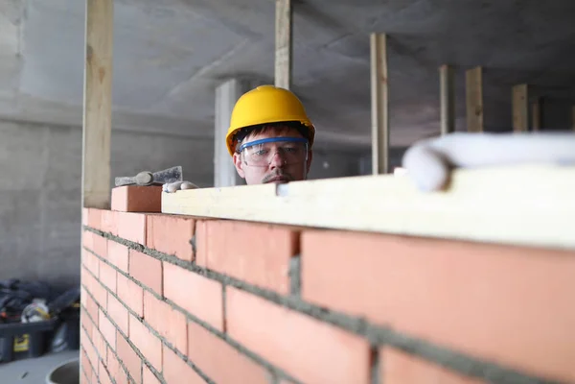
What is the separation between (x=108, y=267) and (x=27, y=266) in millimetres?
6549

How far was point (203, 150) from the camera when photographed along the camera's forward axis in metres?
8.67

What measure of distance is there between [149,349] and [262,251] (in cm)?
72

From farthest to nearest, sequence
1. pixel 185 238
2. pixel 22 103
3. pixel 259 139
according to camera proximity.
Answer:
pixel 22 103 → pixel 259 139 → pixel 185 238

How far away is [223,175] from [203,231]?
3924 millimetres

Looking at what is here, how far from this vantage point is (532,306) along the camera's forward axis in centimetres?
35

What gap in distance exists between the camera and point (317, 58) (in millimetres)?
4125

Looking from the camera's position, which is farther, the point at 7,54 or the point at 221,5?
the point at 7,54

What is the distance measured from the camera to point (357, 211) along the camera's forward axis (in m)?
0.61

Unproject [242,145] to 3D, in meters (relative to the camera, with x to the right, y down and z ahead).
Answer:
(-0.23, -0.24, 1.91)

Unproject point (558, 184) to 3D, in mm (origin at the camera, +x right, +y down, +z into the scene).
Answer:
(271, -7, 377)

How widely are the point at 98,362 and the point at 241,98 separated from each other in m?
1.48

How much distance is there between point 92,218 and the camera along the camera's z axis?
6.39 feet

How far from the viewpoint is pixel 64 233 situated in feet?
23.5

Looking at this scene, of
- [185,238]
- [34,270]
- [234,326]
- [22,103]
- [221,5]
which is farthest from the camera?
[34,270]

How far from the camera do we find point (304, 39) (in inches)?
144

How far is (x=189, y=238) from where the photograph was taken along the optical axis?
3.00 feet

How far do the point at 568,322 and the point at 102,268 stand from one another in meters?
1.80

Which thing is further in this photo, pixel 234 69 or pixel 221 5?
pixel 234 69

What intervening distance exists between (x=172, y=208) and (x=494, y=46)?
3.90 metres

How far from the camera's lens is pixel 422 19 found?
10.7 feet

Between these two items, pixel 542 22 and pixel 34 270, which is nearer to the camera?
pixel 542 22

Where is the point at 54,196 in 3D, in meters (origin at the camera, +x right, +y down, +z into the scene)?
(-4.38, 0.08, 7.07)
